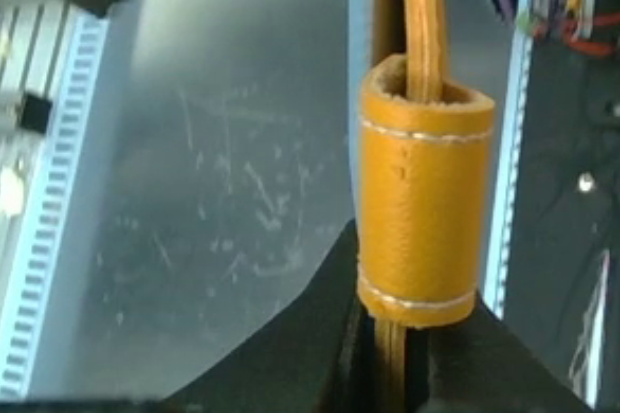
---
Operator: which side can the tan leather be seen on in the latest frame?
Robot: Right
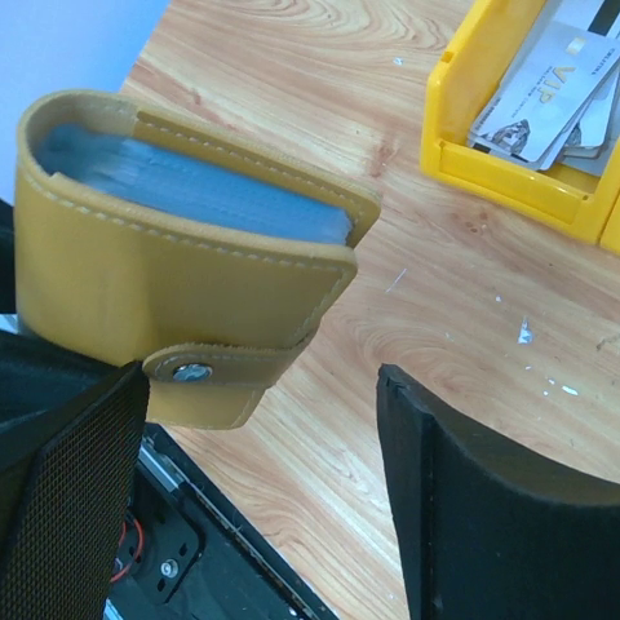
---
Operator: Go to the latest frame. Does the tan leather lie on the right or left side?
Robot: Left
